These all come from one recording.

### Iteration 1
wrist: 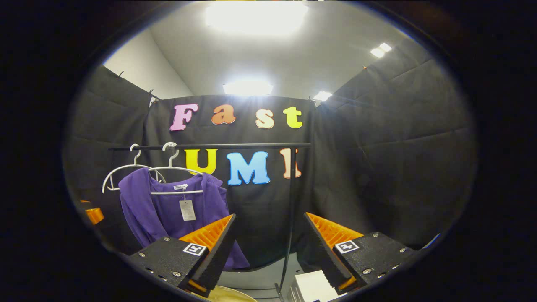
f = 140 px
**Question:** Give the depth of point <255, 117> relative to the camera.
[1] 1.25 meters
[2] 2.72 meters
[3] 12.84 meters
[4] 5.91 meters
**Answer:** 1

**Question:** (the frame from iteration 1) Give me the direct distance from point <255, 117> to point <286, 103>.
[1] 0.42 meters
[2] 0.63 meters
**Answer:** 1

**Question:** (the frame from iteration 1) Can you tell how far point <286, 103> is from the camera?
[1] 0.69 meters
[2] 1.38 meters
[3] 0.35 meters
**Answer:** 2


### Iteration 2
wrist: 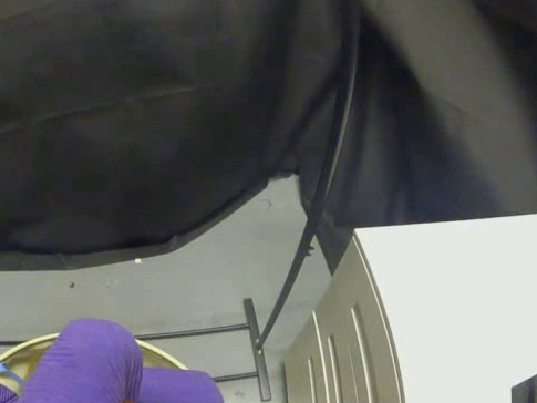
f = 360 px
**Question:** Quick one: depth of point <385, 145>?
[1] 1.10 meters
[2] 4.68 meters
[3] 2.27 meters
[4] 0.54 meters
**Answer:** 1

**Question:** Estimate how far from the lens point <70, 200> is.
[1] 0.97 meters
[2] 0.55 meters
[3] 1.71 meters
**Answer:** 1

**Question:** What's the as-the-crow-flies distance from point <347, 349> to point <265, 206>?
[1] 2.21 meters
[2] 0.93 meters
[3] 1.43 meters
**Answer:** 2

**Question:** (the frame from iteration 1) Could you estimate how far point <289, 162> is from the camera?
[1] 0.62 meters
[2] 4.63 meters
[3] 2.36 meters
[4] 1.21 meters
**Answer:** 4

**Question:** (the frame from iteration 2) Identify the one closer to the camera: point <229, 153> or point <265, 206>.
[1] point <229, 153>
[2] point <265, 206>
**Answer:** 1

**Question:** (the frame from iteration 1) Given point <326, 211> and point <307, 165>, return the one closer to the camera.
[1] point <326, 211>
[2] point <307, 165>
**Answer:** 1

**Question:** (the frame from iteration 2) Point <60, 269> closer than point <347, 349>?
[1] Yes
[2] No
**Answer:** 2

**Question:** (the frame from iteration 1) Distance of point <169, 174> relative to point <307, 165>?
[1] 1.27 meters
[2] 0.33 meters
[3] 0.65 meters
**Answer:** 1

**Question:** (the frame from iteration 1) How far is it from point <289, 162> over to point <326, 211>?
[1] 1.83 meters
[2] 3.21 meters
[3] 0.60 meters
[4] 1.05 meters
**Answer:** 3

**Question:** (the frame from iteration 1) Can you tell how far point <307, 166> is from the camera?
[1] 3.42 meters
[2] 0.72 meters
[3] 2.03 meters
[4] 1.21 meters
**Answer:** 4

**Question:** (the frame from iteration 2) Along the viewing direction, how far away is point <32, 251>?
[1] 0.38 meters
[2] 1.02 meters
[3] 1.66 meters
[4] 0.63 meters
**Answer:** 2

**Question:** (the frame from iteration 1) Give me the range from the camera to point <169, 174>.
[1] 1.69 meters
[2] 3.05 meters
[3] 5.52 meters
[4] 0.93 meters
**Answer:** 4

